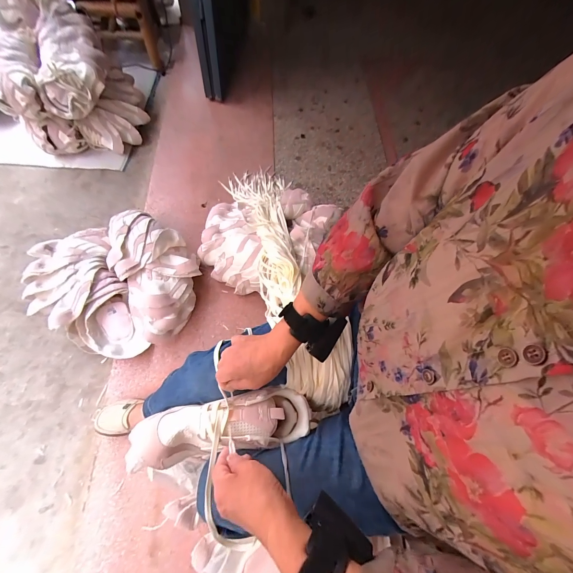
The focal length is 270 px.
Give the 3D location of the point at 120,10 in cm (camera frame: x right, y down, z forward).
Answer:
(-70.0, -116.6, 112.6)

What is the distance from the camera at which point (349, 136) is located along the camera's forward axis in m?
1.33

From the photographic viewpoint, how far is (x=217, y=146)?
1.21 meters

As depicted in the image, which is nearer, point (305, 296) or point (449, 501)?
point (449, 501)

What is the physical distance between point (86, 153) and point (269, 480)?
139.8 cm

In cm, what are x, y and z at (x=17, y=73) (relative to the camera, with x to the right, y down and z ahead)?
(-89.4, -70.9, 88.7)

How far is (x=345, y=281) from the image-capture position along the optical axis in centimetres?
31.0

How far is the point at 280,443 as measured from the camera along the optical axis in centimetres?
40.0

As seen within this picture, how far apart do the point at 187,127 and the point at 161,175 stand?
310mm

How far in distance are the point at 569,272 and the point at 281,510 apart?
0.30 meters

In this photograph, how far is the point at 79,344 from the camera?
2.552ft

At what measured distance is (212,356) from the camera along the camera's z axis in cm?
44.5

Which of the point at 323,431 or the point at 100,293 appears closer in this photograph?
the point at 323,431

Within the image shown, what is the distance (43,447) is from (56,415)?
0.263ft

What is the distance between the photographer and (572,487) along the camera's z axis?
0.412 feet

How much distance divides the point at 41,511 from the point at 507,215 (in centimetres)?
111.1

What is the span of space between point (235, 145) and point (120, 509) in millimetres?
1331

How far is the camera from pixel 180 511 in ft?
1.82

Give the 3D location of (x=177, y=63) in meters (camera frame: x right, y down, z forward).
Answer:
(-0.580, -1.193, 1.425)

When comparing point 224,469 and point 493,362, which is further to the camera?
point 224,469

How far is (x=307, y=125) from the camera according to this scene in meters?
1.33

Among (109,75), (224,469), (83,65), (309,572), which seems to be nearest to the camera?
(309,572)

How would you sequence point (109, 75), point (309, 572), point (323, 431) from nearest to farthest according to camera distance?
1. point (309, 572)
2. point (323, 431)
3. point (109, 75)
